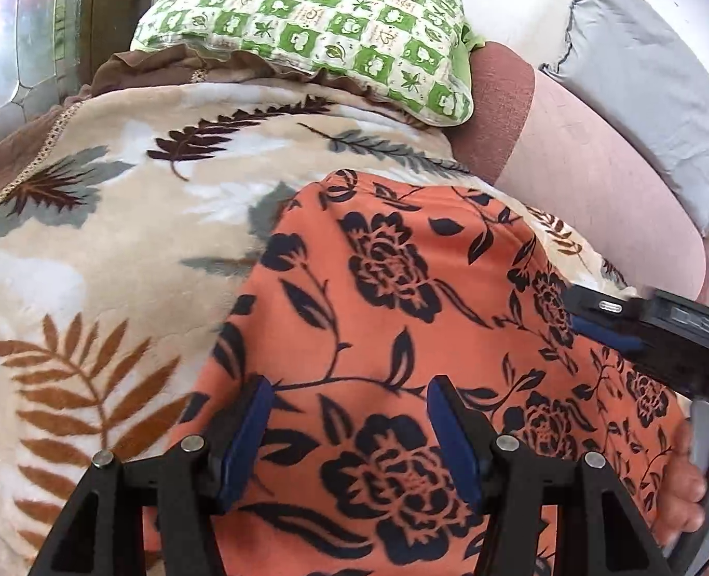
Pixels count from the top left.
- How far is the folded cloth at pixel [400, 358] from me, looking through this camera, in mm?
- 154 millimetres or so.
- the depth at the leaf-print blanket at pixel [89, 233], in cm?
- It's 15.7 centimetres away.
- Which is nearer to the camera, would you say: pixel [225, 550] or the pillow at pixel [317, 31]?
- It's pixel [225, 550].
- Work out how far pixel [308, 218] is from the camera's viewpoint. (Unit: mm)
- Approximately 169 millimetres.
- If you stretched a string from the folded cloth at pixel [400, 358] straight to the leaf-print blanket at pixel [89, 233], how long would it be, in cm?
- approx 21.3 centimetres
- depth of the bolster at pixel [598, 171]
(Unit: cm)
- 37.5 centimetres, roughly.
